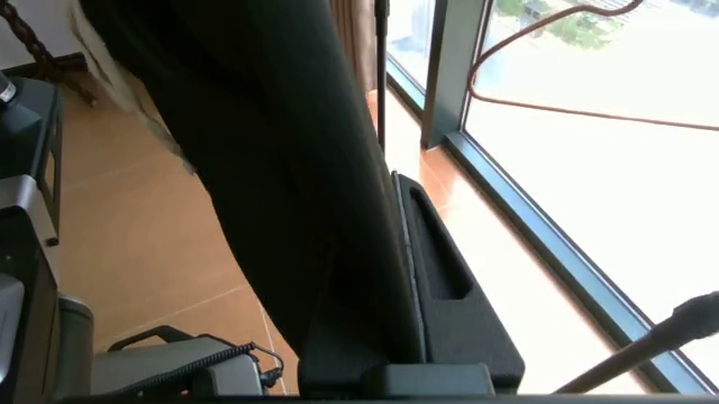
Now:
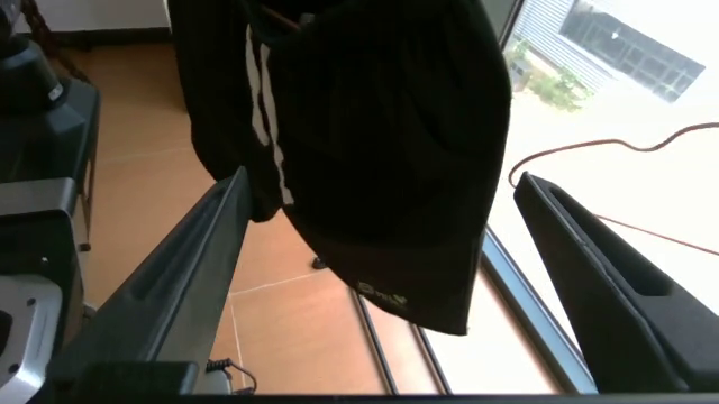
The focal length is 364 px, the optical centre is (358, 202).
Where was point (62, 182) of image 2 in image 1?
[18, 179]
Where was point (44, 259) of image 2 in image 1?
[8, 258]
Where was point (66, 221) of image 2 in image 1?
[25, 217]
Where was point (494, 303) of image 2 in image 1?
[525, 256]
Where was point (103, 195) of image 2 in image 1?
[123, 205]
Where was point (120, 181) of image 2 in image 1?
[136, 189]
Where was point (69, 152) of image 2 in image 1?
[26, 150]
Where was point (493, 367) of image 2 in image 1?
[531, 321]
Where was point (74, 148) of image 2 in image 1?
[31, 146]
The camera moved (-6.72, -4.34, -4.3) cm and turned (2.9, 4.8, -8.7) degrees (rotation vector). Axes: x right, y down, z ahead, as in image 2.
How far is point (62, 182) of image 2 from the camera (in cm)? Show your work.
Same point in image 1: (18, 179)
Lens distortion: small
Corrected for the turn = (18, 179) rotated by (-2.9, -4.8, 8.7) degrees = (-35, 138)
Parallax in x = -35 - 62 = -97 px
Pixels from centre = -35 - 358 = -393 px
Depth = (focal length * move right - pixels from centre * move ahead) / parallax = (364 * (-6.72) - (-393) * (-4.3)) / (-97) = (-2446.08 - 1689.9) / (-97) = -4135.98 / (-97) = 42.6 cm
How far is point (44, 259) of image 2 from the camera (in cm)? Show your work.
Same point in image 1: (8, 258)
Lens distortion: too large to triangulate
Estimated depth: about 38.4 cm
